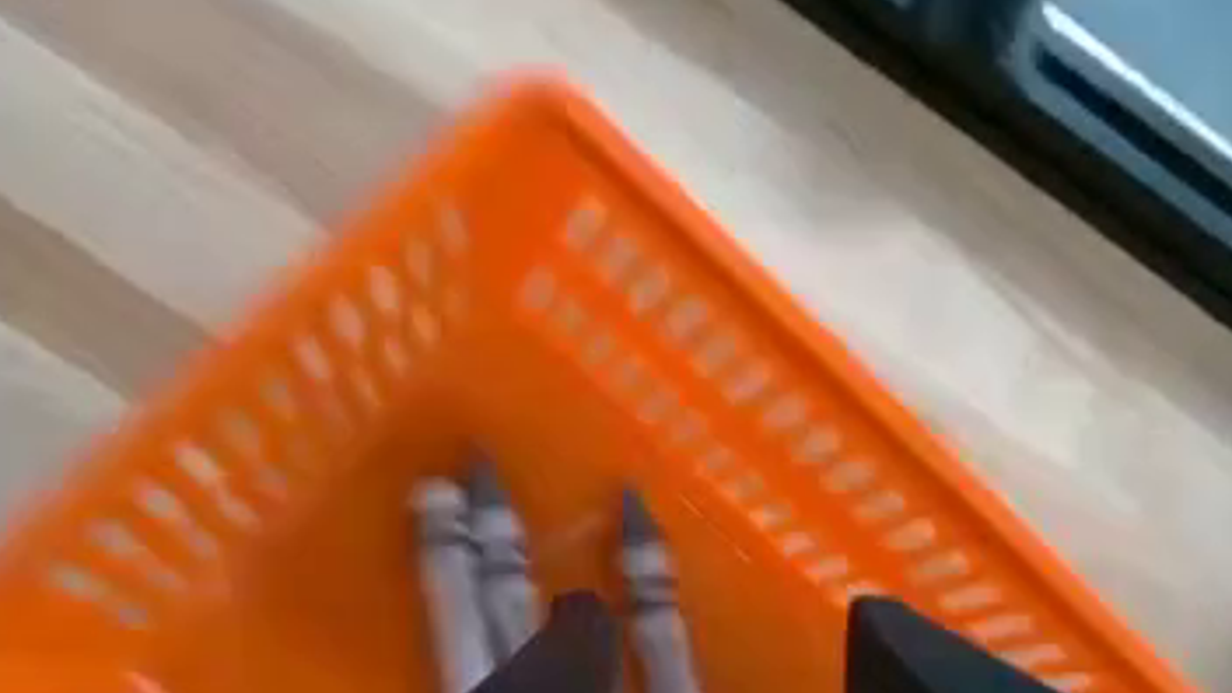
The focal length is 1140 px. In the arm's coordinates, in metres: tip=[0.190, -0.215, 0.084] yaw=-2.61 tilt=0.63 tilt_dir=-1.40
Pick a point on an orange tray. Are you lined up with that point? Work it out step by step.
Orange tray: at (169, 673)
Spot straight below the gripper: (569, 671)
Offset right in the image ≈ -0.066 m
Offset up in the image ≈ -0.002 m
Image right, in the arm's axes = (cos(yaw), sin(yaw)) = (cos(-2.61), sin(-2.61)) = (-0.862, -0.507)
Image up, in the arm's axes = (-sin(yaw), cos(yaw)) = (0.507, -0.862)
Move = offset right × image right + offset up × image up = -0.066 × (-0.862, -0.507) + (-0.002) × (0.507, -0.862) = (0.056, 0.035) m
New position = tip + move = (0.190, -0.215) + (0.056, 0.035) = (0.246, -0.180) m
Distance to move = √(0.056² + 0.035²) = 0.066 m
Lined up (within 0.02 m)? 0.066 ≥ 0.02, so no
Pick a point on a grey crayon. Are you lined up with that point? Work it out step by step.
Grey crayon: at (659, 624)
Spot straight below the gripper: (569, 671)
Offset right in the image ≈ 0.014 m
Offset up in the image ≈ 0.008 m
Image right, in the arm's axes = (cos(yaw), sin(yaw)) = (cos(-2.61), sin(-2.61)) = (-0.862, -0.507)
Image up, in the arm's axes = (-sin(yaw), cos(yaw)) = (0.507, -0.862)
Move = offset right × image right + offset up × image up = 0.014 × (-0.862, -0.507) + 0.008 × (0.507, -0.862) = (-0.008, -0.014) m
New position = tip + move = (0.190, -0.215) + (-0.008, -0.014) = (0.182, -0.229) m
Distance to move = √((-0.008)² + (-0.014)²) = 0.016 m
Lined up (within 0.02 m)? 0.016 < 0.02, so yes
